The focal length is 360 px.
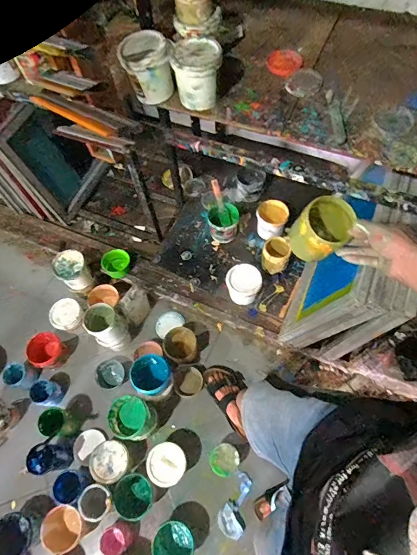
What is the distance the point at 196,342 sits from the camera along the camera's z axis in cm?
138.8

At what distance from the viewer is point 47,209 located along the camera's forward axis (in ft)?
4.911

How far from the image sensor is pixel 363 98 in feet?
2.468

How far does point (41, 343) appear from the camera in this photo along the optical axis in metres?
1.384

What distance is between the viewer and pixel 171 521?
1156 mm

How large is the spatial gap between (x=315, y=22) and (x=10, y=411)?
154.3 cm

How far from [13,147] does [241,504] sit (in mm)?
1474

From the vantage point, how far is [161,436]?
1272 millimetres

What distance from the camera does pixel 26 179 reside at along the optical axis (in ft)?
4.552

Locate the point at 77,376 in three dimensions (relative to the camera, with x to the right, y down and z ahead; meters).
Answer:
(-0.518, 0.390, 1.404)

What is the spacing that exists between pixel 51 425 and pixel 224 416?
0.617 metres

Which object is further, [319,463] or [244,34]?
[244,34]

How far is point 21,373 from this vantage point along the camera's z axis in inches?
53.52

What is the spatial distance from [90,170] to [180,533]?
1438 mm

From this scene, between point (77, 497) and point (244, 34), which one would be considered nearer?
point (244, 34)

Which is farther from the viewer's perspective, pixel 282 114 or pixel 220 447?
pixel 220 447

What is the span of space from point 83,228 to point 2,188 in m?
0.357

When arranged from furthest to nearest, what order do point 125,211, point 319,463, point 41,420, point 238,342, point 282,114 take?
point 125,211
point 238,342
point 41,420
point 282,114
point 319,463

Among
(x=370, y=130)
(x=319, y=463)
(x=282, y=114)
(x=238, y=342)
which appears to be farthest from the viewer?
(x=238, y=342)

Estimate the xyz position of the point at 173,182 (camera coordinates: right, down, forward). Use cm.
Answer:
(-15.2, -42.1, 157.1)

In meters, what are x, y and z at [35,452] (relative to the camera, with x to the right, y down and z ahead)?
(-0.580, 0.588, 1.192)

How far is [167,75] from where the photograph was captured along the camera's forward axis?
2.899 feet

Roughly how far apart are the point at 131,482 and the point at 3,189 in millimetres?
1248
